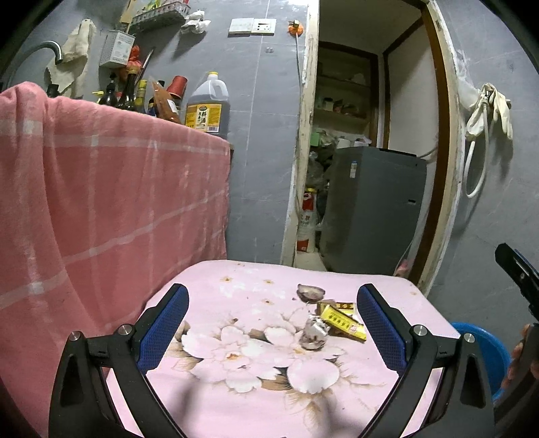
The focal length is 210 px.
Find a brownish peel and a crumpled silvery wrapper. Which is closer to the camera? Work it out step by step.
Brownish peel: pixel (310, 292), depth ≈ 29.5 cm
Crumpled silvery wrapper: pixel (315, 332), depth ≈ 19.5 cm
Depths: 19.5 < 29.5
Answer: crumpled silvery wrapper
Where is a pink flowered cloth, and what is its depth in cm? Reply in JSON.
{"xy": [256, 381], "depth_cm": 15.1}
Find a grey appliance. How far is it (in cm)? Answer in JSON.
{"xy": [371, 205], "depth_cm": 104.5}
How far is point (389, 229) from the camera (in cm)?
108.5
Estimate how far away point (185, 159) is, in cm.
31.2
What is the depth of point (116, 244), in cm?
17.7
